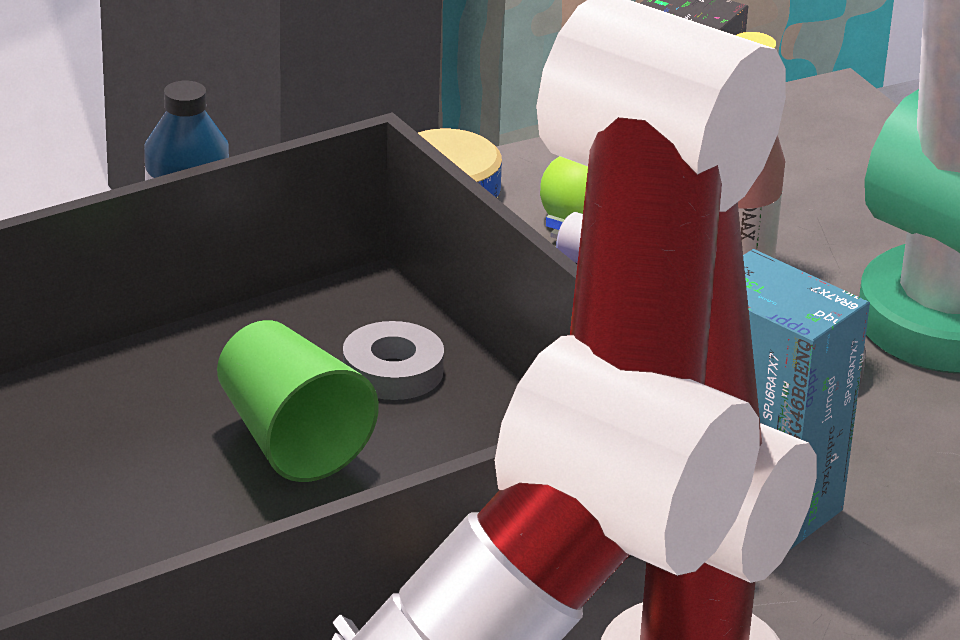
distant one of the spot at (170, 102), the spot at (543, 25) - the spot at (543, 25)
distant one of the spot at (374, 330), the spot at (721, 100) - the spot at (374, 330)
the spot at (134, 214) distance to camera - 197 cm
